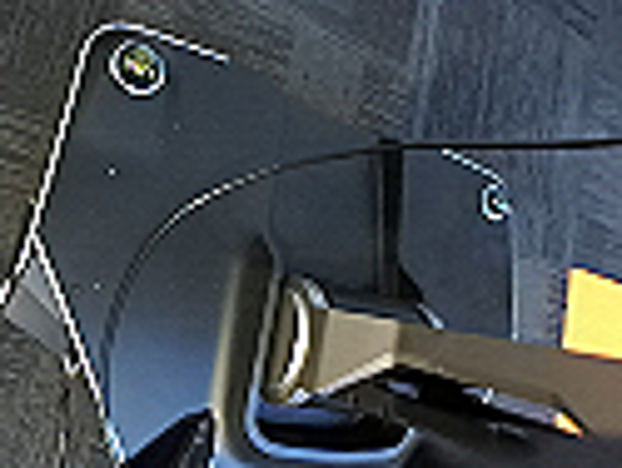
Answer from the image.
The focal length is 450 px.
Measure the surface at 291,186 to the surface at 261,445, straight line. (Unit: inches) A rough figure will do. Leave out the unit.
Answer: 12
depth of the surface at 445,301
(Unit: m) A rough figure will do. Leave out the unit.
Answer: 0.63
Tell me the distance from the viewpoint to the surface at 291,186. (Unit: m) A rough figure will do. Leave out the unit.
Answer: 0.57
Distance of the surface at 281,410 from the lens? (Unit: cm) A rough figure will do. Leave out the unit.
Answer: 49
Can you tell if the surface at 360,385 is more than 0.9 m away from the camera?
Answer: No.
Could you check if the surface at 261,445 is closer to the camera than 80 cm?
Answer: Yes.
